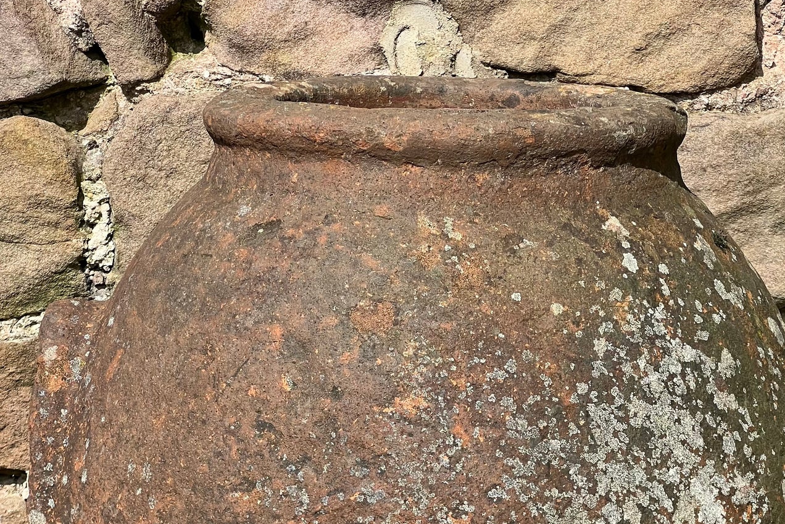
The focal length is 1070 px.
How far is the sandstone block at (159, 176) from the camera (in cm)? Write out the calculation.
Opposite edges: (213, 93), (117, 272)
True size ≈ 31.9 cm
Size in pixels = √((213 − 117)² + (272 − 93)²) = 203 px
Distance = focal length × true size ÷ size in pixels = 1070 × 31.9 ÷ 203 = 168.1 cm
